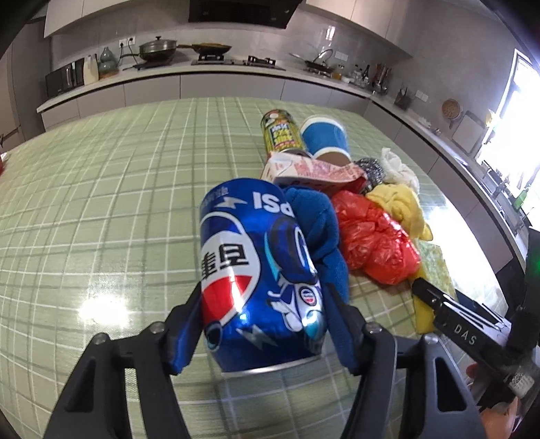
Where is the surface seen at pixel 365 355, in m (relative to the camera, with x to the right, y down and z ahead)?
(0.036, 0.050, 0.062)

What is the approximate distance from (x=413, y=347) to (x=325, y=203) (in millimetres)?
114

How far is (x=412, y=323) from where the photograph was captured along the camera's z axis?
15.1cm

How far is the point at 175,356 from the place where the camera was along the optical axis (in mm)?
60

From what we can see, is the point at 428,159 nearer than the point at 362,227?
No

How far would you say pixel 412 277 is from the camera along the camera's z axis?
0.168 m

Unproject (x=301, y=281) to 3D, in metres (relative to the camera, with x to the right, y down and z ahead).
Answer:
(0.015, 0.029, 0.097)

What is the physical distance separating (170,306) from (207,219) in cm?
7.2

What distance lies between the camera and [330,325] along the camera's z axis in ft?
0.304

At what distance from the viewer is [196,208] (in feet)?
0.648

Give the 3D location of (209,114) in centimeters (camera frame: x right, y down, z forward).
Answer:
(-11.3, -20.0, 35.7)

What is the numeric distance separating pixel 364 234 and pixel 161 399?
0.175 meters

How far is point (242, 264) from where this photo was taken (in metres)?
0.095

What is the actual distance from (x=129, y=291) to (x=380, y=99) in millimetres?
2224

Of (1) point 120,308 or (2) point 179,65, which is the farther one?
(2) point 179,65

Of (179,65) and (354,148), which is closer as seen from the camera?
(354,148)

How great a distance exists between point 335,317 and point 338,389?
0.080 m

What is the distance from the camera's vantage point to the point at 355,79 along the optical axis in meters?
1.772

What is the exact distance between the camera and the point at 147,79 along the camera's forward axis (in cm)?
104.1

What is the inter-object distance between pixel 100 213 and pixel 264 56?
2082mm

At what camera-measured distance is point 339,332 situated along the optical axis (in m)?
0.081

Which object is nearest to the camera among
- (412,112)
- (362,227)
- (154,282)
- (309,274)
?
(309,274)

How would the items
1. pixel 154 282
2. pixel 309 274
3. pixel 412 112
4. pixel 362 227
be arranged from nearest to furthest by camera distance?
pixel 309 274 → pixel 154 282 → pixel 362 227 → pixel 412 112
